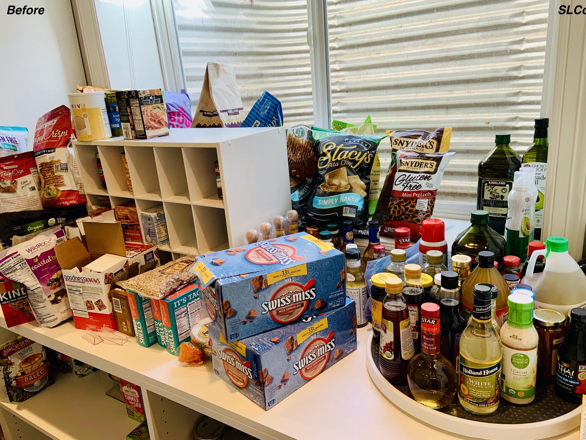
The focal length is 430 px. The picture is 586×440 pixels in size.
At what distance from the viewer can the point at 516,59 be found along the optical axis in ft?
4.93

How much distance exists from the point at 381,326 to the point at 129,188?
1.17 meters

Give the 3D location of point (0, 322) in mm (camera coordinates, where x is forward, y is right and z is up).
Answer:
(1591, -1067, -374)

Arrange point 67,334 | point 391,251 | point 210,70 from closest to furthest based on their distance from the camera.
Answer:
point 391,251 < point 67,334 < point 210,70

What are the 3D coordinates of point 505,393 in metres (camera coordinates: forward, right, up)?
(0.93, 0.45, -0.37)

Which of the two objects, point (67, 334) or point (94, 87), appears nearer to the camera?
point (67, 334)

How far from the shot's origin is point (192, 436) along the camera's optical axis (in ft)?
4.54

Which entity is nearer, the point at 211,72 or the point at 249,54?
the point at 211,72

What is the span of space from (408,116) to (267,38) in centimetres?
82

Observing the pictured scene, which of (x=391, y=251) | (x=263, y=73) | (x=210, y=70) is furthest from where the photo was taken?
(x=263, y=73)

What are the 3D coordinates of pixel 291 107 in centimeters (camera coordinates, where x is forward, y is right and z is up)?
(211, -1, 54)

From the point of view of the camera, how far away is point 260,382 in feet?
3.28

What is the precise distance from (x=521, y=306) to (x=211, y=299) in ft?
2.24

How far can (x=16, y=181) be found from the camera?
1.74 meters

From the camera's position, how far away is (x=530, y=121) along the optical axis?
152 cm

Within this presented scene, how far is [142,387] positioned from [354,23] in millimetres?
1557

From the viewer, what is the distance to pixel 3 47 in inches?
79.7

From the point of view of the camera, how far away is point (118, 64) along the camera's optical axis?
2.29 m

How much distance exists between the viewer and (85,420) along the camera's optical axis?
1670 mm

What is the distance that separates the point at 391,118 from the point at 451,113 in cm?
25

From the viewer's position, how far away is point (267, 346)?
1.00 m

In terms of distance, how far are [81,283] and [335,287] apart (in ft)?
2.75

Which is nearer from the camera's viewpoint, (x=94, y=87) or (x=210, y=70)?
(x=210, y=70)
